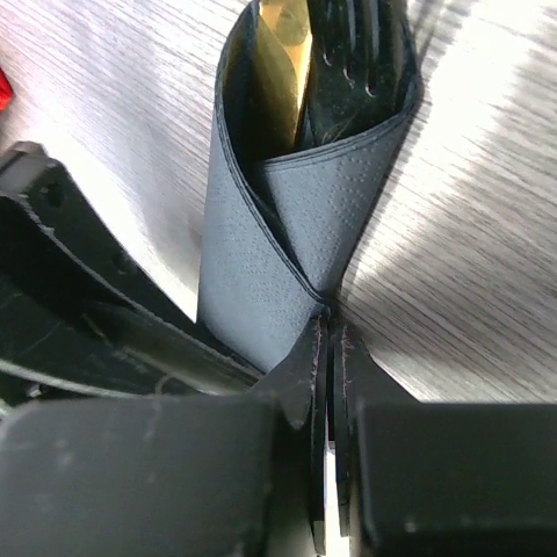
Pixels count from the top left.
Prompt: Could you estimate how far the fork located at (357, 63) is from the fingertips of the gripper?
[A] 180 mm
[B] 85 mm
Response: B

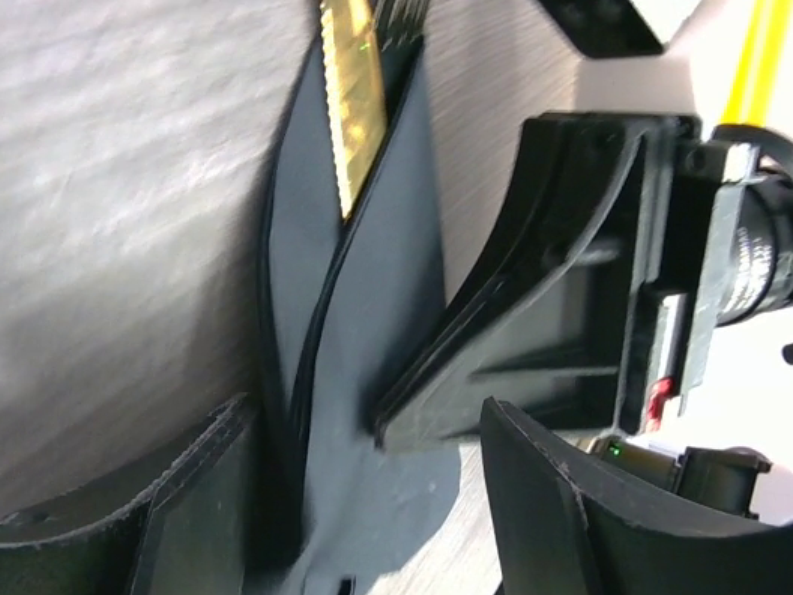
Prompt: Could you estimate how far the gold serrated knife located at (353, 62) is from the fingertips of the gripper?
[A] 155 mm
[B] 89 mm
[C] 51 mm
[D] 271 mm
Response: B

